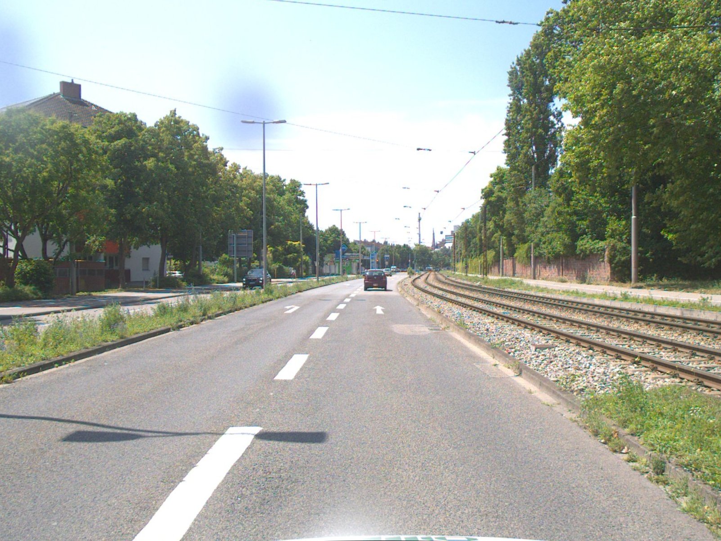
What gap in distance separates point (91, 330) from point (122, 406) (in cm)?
602

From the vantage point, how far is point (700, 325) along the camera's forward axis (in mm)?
17270

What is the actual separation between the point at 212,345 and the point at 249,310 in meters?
11.8

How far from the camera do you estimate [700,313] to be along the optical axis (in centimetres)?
1964

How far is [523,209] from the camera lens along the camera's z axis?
70.8 metres

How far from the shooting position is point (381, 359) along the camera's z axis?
12.3 meters

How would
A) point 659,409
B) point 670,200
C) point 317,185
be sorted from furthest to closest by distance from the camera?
point 317,185 → point 670,200 → point 659,409

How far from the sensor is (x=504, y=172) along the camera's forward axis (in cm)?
7170

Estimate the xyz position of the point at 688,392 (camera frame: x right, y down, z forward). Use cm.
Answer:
(331, 118, 725)

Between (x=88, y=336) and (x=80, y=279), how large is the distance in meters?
40.7

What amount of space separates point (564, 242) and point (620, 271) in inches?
301

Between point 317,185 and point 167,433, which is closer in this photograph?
point 167,433

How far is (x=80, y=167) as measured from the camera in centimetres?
4039

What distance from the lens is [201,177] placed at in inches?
2548

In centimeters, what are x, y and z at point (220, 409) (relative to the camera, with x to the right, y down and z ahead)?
(-151, 144, 794)

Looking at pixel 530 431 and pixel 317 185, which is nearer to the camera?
pixel 530 431

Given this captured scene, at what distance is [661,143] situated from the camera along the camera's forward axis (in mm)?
31634

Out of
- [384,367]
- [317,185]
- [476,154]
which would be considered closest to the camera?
[384,367]

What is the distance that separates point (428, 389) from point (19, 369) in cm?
591

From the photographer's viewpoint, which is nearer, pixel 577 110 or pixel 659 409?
pixel 659 409

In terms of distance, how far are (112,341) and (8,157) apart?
24104 mm

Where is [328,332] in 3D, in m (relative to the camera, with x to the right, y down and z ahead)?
(-0.78, 1.44, 17.71)

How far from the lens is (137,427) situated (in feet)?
23.5
